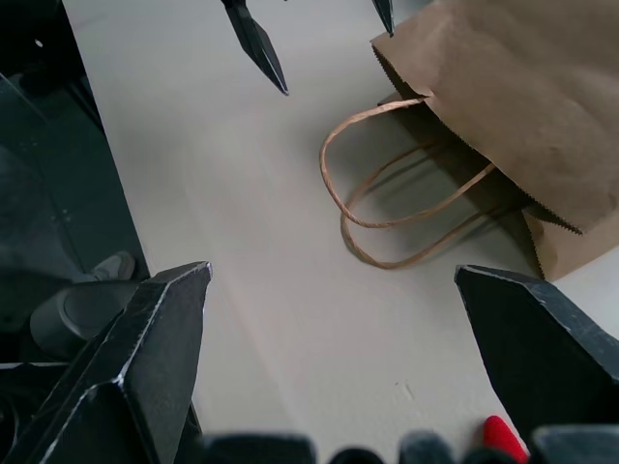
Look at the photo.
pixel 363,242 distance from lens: 0.264 m
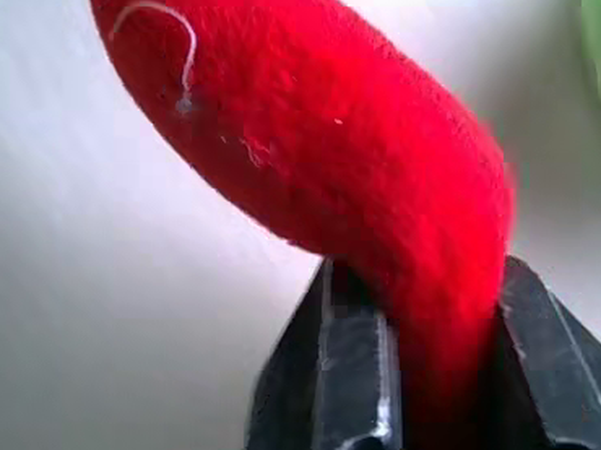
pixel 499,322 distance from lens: 0.068 m
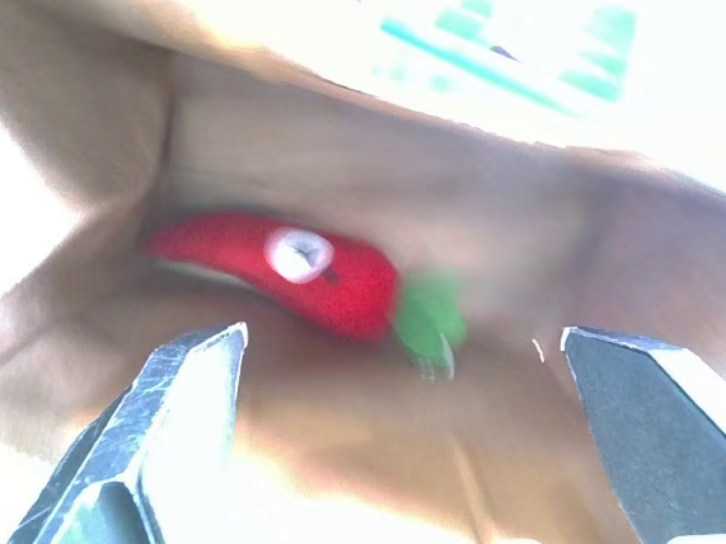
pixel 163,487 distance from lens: 0.066 m
